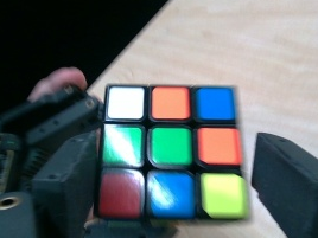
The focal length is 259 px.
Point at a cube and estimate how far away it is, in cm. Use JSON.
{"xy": [171, 151], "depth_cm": 8.5}
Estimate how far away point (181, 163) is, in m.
0.08
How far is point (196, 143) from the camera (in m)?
0.09
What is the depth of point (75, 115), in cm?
15.1
